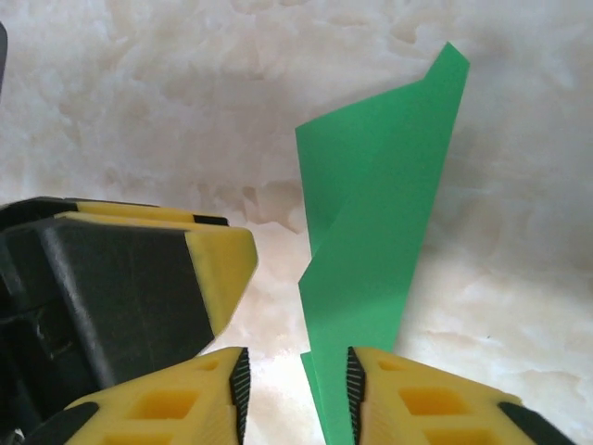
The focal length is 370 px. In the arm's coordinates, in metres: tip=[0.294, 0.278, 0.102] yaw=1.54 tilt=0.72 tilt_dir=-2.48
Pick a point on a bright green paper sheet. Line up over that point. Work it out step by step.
Bright green paper sheet: at (372, 157)
Where the gripper would land: (388, 316)
Gap right in the image ~ -0.007 m
Gap up in the image ~ 0.076 m
Image right, in the arm's axes = (cos(yaw), sin(yaw)) = (cos(1.54), sin(1.54)) = (0.031, 1.000)
Image up, in the arm's axes = (-sin(yaw), cos(yaw)) = (-1.000, 0.031)
Move = gap right * image right + gap up * image up = -0.007 * (0.031, 1.000) + 0.076 * (-1.000, 0.031) = (-0.076, -0.005) m
Goal = tip + move = (0.294, 0.278) + (-0.076, -0.005) = (0.218, 0.273) m
Length of the move = sqrt((-0.076)**2 + (-0.005)**2) = 0.076 m
Lined up to begin with (within 0.02 m)? 0.076 >= 0.02, so no
